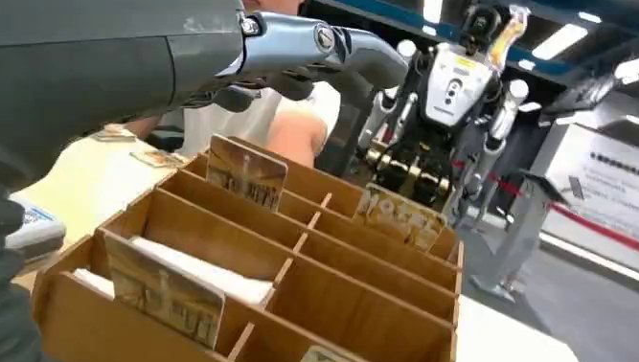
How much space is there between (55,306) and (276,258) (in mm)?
119

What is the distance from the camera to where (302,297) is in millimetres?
253

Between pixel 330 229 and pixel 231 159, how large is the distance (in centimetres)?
8.3

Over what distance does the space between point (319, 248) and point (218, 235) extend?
2.53 inches

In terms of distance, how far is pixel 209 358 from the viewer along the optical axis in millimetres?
184

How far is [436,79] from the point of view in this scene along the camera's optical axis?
2043 mm

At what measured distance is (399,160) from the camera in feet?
7.33

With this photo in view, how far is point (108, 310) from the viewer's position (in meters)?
0.19

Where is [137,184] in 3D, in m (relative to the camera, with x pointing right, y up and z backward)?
(-0.239, -0.004, -0.531)

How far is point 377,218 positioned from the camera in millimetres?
280

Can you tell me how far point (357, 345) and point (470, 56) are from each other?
2.04 m

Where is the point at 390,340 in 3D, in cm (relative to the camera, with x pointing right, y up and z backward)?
(4.2, -9.5, -24.8)

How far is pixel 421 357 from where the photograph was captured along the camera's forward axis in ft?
0.80

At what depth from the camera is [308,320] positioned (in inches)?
10.11

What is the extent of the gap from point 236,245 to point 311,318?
65 millimetres

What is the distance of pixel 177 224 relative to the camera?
0.26 metres

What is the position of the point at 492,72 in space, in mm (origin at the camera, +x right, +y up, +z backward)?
(812, 512, -2006)
